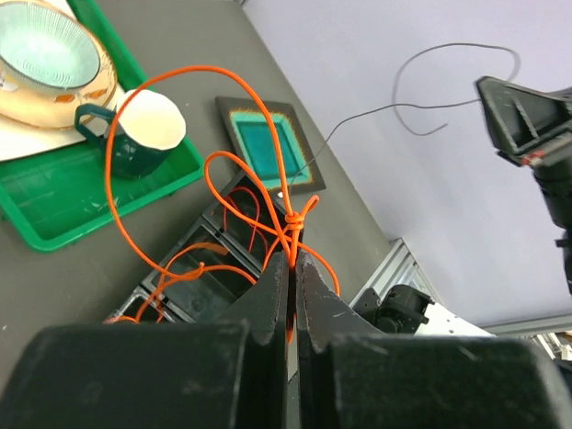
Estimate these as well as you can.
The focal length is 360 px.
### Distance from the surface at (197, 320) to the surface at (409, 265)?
Roughly 591 millimeters.

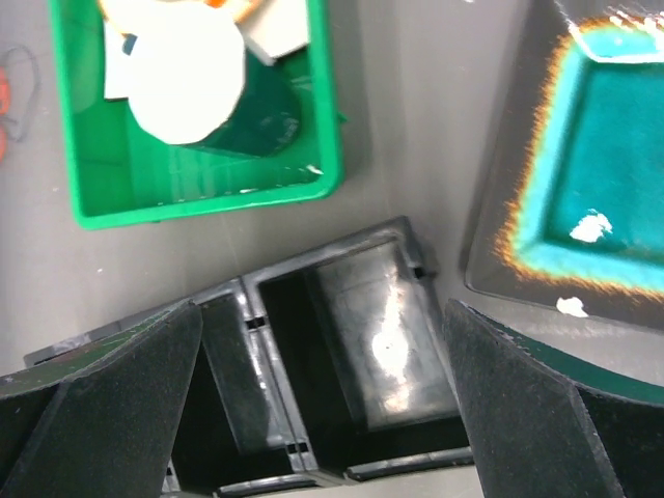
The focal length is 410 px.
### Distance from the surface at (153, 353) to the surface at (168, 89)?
Roughly 197 millimeters.

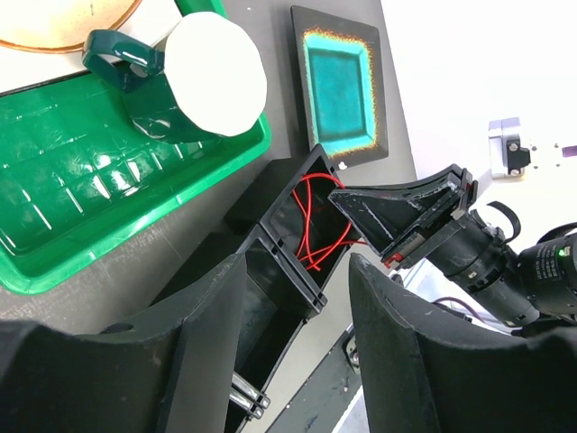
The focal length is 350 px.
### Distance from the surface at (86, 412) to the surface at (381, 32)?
Roughly 700 millimeters.

